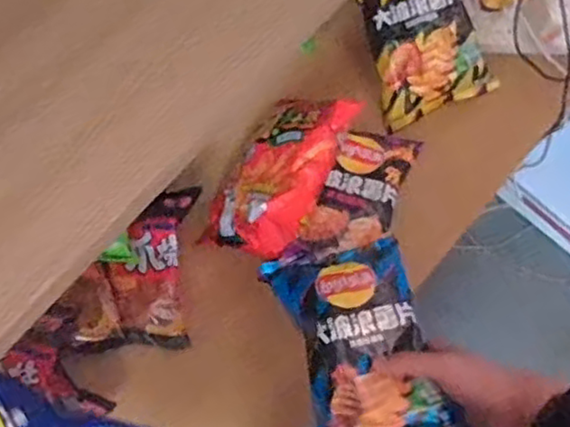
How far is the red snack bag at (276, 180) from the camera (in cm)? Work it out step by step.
Edge pixels: (349, 99), (258, 261)
True size ~ 19.6 cm
Size in pixels = sqrt((349 - 258)**2 + (261 - 99)**2) = 186 px
Focal length ~ 670 px
Depth = focal length * true size / size in pixels = 670 * 19.6 / 186 = 70.6 cm
